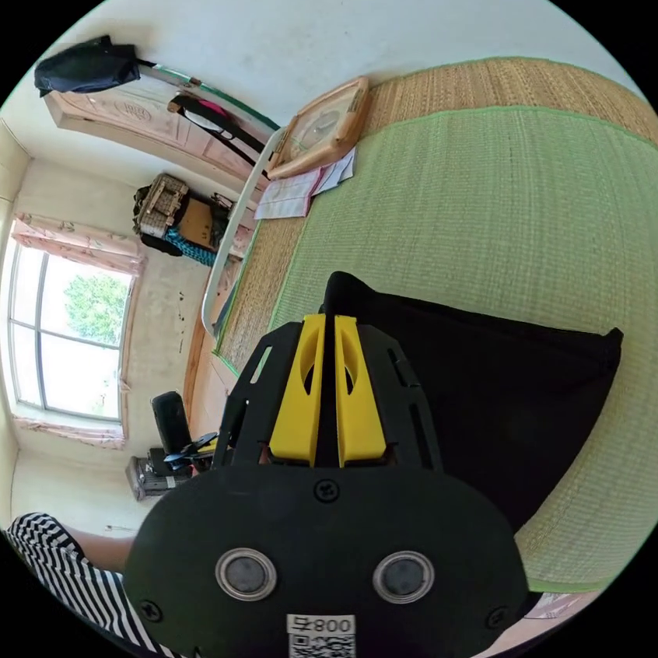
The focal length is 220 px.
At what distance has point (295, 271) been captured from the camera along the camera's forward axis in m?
0.565

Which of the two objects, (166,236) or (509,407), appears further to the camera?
(166,236)

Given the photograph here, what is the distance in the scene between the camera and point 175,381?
2.847m

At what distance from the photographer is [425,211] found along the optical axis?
13.39 inches

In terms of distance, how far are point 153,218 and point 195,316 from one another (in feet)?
5.224

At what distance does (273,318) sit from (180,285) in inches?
107.08

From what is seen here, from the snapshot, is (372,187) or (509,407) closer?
(509,407)

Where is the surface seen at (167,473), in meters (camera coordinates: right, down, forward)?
(-2.469, 2.222, 2.382)

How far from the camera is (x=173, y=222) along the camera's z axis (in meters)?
1.616

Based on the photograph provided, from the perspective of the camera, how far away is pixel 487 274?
0.263 meters

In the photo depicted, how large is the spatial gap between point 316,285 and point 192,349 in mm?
3176

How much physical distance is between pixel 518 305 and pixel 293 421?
31.8cm

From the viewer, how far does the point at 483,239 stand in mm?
269

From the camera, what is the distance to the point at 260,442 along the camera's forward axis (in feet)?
0.201

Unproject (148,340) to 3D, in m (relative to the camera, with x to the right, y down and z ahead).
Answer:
(-2.487, 0.165, 2.411)

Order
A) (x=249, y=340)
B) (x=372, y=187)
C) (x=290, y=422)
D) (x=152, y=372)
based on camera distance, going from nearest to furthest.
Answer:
(x=290, y=422) → (x=372, y=187) → (x=249, y=340) → (x=152, y=372)

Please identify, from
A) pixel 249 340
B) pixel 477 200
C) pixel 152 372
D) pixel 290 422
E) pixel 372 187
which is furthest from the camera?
pixel 152 372

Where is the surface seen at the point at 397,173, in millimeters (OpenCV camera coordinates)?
(149, -334, 388)

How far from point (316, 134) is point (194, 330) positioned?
308.6 centimetres

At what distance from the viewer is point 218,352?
2.537ft

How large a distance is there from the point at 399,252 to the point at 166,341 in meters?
3.318

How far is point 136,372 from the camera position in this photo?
2362 millimetres

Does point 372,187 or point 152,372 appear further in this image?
point 152,372
